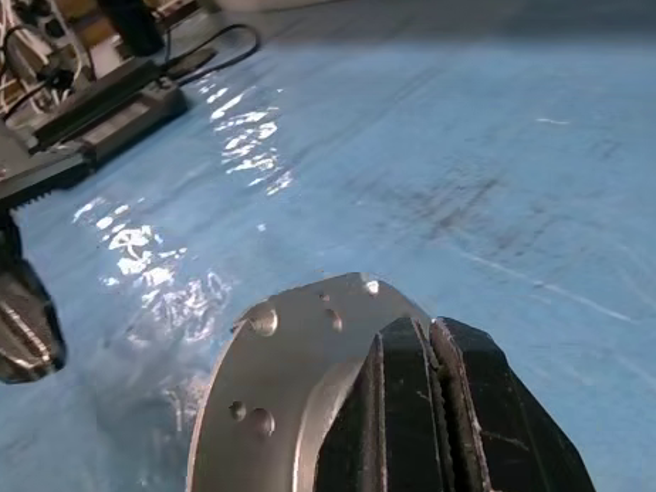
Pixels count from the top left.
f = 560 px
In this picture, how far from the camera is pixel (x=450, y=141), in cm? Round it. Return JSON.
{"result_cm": 37}
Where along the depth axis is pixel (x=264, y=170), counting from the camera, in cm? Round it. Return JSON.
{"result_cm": 47}
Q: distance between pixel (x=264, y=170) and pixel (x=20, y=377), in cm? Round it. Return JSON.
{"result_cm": 34}
